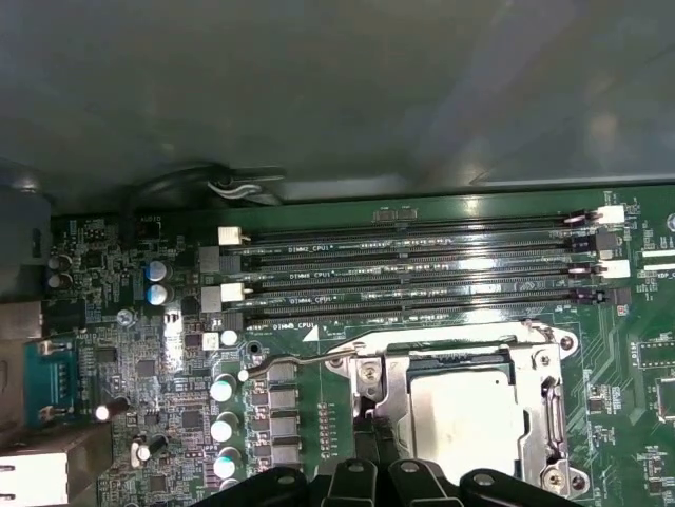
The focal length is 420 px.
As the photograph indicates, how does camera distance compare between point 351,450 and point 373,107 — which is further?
point 351,450

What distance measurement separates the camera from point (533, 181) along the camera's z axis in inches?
6.48

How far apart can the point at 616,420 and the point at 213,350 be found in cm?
16.6

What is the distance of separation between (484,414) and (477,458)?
0.69 inches

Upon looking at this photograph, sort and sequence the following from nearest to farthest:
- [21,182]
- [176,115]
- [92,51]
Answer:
[92,51] < [176,115] < [21,182]

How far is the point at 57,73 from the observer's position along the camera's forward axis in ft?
0.227

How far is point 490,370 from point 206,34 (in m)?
0.147

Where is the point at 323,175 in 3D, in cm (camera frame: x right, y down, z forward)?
(-0.5, -3.0, 15.0)

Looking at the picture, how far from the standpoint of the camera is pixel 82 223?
166mm

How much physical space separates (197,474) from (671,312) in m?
0.203

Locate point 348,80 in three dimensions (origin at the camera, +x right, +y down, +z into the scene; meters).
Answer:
(0.002, -0.034, 0.079)

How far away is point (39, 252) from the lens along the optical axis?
127 mm

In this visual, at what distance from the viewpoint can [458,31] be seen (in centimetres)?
6.4

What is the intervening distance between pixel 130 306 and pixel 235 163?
7.9 cm

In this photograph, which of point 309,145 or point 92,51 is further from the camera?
point 309,145

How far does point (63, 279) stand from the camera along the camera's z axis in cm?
16.3

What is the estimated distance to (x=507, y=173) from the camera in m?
0.153

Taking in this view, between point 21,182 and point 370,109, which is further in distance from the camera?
point 21,182

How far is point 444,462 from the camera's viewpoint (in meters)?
0.158

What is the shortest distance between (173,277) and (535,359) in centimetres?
14.6

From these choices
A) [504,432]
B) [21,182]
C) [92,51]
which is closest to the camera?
[92,51]

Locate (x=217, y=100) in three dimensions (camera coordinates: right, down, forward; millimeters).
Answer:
(-24, -32, 84)

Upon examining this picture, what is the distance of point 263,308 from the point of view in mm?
164
